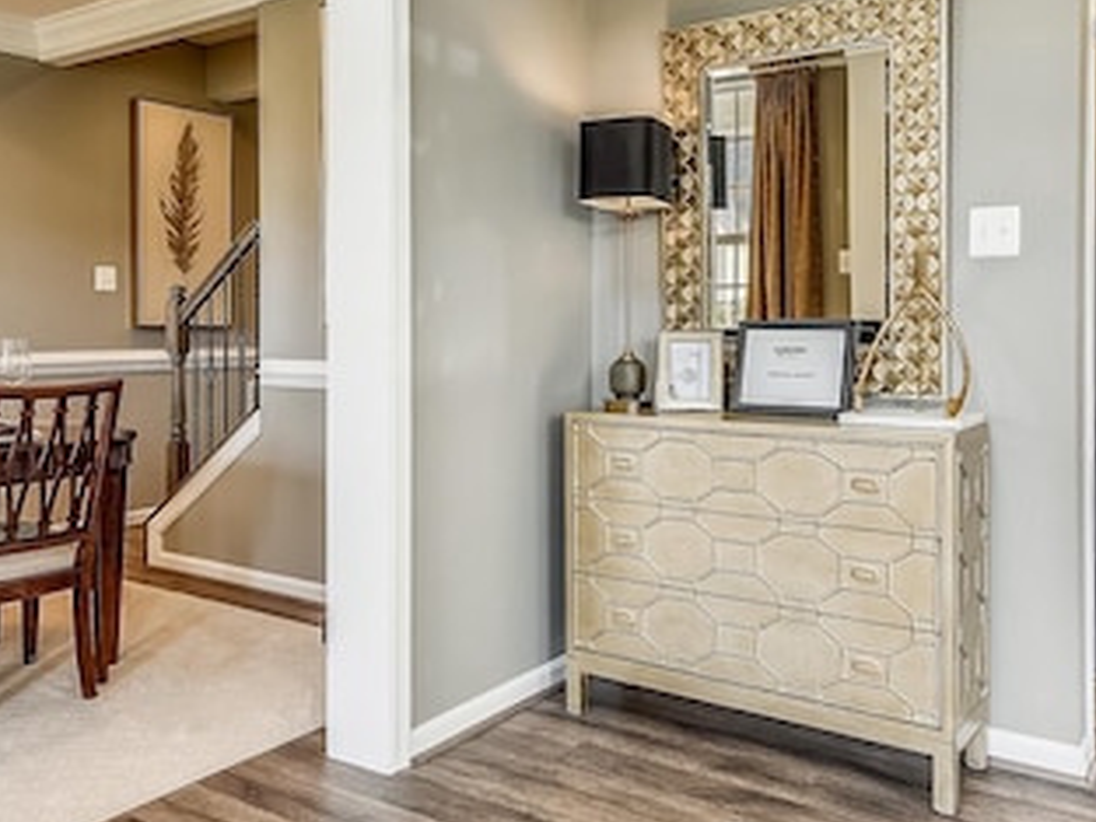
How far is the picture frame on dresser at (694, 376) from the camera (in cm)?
302.9
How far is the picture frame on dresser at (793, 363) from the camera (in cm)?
281.2
